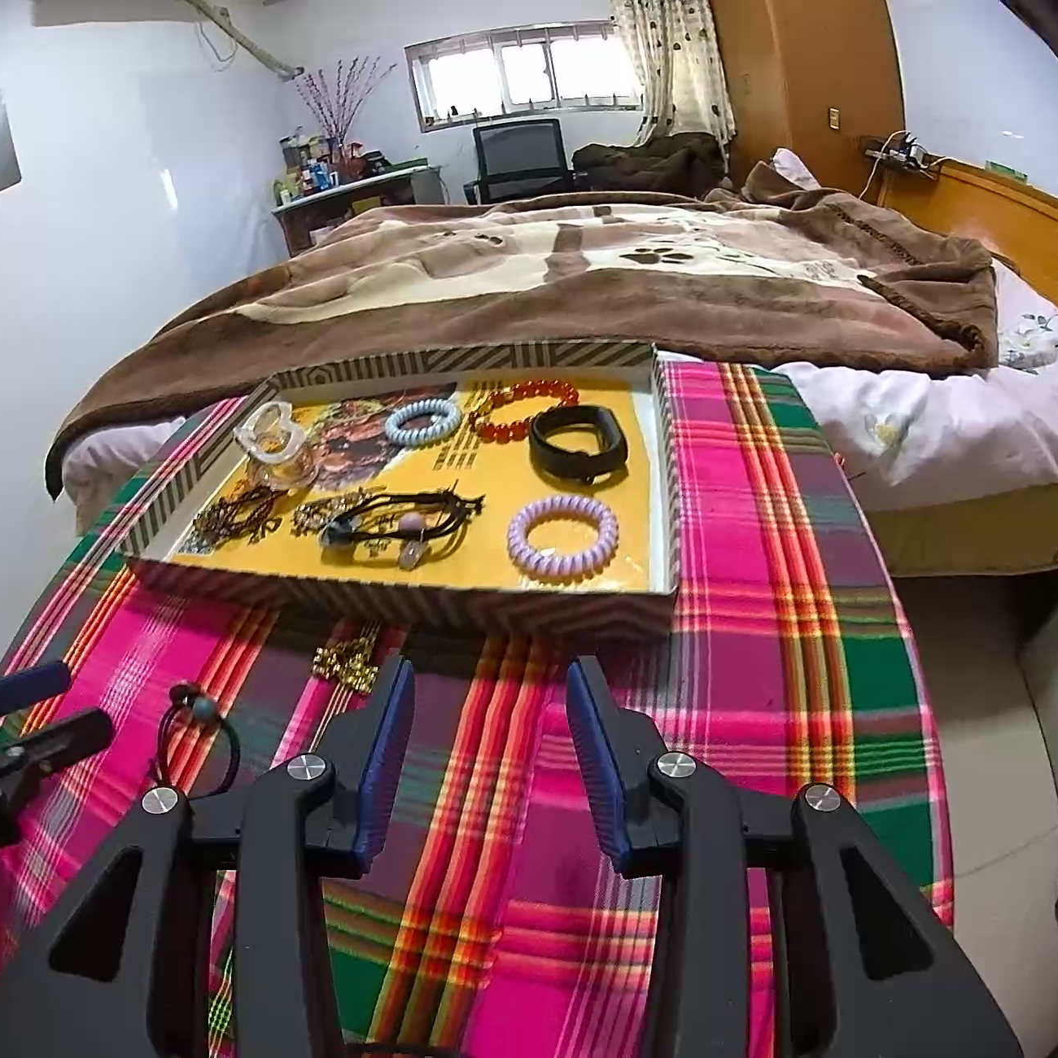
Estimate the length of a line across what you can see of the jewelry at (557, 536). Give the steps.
Real size ≈ 5.3 cm
Opposite edges: (507, 536), (618, 536)
Size in pixels = 618 − 507 = 111 px
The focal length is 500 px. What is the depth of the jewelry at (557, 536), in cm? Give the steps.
Distance = focal length × real size ÷ size in pixels = 500 × 5.3 ÷ 111 = 23.9 cm
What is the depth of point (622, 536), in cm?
24.2
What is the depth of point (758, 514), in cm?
23.8
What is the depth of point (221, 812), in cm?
6.7
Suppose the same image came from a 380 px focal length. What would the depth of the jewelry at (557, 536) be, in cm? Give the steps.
Distance = focal length × real size ÷ size in pixels = 380 × 5.3 ÷ 111 = 18.1 cm
